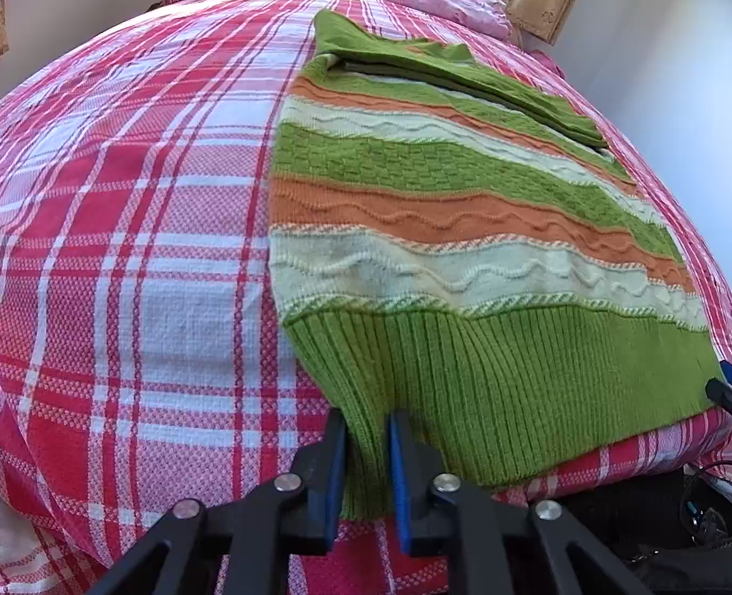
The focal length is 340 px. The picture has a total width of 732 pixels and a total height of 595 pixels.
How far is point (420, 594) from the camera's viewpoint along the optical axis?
0.093 m

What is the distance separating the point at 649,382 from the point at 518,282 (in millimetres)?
120

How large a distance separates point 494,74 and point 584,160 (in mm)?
184

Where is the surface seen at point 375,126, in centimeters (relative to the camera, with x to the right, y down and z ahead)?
(0.6, -11.3, 19.9)

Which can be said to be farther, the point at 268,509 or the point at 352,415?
the point at 352,415

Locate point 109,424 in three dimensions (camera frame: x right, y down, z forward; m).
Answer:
(-0.103, 0.047, 0.096)

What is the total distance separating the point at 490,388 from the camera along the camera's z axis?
12.3 cm

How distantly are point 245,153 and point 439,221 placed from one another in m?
0.111

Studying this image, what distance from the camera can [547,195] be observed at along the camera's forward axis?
7.59 inches

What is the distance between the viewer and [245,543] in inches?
1.95

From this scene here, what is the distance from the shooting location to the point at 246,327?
121mm

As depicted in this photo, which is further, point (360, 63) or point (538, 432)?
point (360, 63)

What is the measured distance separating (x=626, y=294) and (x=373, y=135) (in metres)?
0.195

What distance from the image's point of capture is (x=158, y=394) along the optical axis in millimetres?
107

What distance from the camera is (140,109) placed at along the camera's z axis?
0.593 feet

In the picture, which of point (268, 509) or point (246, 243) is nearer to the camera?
point (268, 509)

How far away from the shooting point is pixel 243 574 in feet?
0.135

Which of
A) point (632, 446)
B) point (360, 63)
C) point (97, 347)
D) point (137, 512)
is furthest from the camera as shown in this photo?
point (360, 63)

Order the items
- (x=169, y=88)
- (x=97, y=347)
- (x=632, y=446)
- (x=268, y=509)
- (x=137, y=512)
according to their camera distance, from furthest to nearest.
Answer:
(x=169, y=88), (x=632, y=446), (x=97, y=347), (x=137, y=512), (x=268, y=509)

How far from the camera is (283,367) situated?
0.121 m

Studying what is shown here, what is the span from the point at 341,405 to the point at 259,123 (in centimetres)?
17.6

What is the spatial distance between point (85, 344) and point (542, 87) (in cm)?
78.9

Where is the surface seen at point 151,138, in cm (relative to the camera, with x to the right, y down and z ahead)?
(-13.2, -10.4, 16.0)
